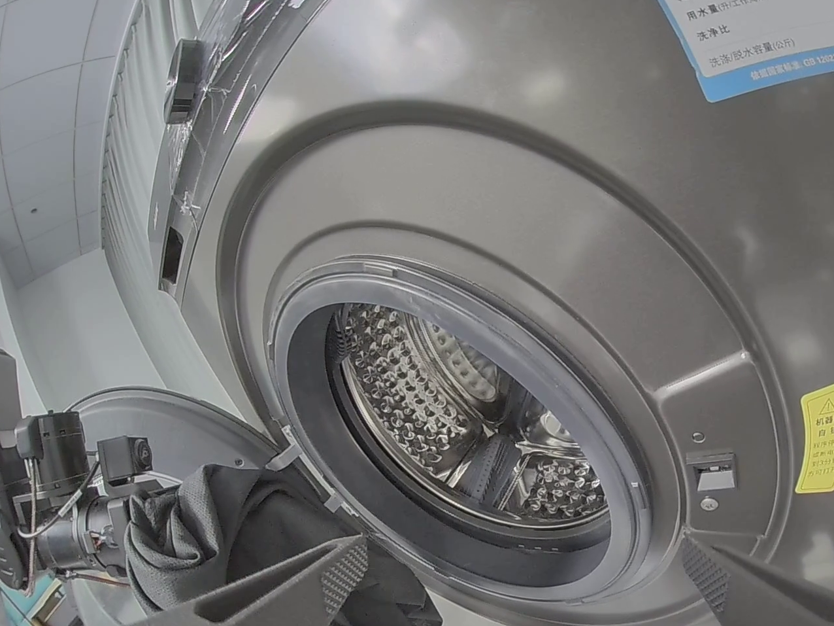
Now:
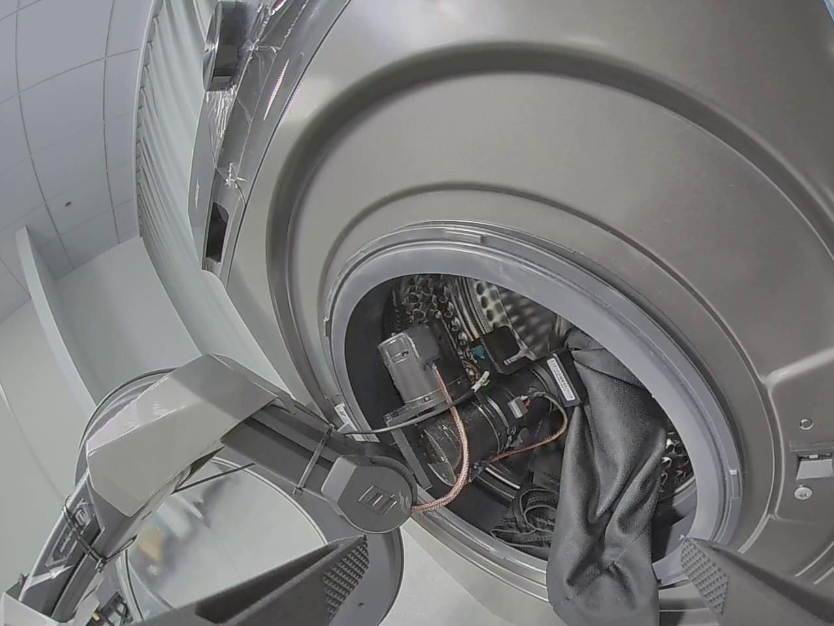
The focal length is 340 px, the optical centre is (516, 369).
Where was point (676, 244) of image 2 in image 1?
[557, 275]
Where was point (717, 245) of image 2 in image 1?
[593, 274]
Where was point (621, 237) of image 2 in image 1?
[511, 270]
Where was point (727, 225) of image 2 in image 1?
[599, 256]
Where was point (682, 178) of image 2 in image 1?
[557, 216]
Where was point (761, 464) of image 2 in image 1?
[665, 477]
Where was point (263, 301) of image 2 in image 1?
[213, 323]
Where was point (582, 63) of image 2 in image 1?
[469, 117]
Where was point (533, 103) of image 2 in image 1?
[432, 152]
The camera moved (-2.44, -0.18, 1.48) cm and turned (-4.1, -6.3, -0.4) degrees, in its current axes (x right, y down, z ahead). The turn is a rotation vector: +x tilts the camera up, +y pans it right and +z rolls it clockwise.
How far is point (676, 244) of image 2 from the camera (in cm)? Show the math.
Match in image 1: (557, 275)
Lens distortion: too large to triangulate
Estimated depth ≈ 10.3 cm
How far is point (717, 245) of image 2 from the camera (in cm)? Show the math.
Match in image 1: (593, 274)
Lens distortion: too large to triangulate
Estimated depth ≈ 9.6 cm
